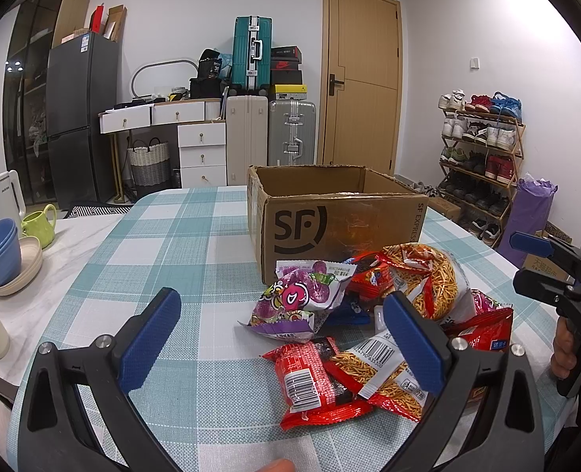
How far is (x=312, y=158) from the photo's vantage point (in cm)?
205.4

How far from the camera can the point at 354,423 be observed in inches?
6.33

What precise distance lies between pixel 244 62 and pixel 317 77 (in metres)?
1.215

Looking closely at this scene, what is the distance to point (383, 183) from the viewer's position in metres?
0.417

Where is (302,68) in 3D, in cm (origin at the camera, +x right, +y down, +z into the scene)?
(15.3, -192.9, 232.7)

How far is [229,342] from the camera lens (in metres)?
0.238

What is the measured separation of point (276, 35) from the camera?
2.046 meters

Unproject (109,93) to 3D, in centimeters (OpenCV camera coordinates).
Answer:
(-181.7, -140.6, 160.8)

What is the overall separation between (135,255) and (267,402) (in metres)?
0.319

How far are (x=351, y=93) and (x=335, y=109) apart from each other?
32.8 centimetres

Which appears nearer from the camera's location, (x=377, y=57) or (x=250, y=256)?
(x=250, y=256)

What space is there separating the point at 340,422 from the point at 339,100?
3173 millimetres

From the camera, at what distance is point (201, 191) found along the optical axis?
2.157ft

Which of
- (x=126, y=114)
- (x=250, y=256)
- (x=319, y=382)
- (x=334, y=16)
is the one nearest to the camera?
(x=319, y=382)

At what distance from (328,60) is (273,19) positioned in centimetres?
84.5

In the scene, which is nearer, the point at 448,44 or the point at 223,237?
the point at 223,237

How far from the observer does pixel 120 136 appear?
1786 millimetres

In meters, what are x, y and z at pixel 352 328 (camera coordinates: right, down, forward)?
(0.073, 0.109, 0.265)

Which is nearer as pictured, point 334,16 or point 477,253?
point 477,253

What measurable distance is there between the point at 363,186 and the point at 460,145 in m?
2.096

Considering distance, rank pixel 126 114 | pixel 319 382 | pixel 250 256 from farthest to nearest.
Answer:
pixel 126 114 → pixel 250 256 → pixel 319 382

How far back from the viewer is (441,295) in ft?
0.539

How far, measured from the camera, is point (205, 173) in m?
1.896
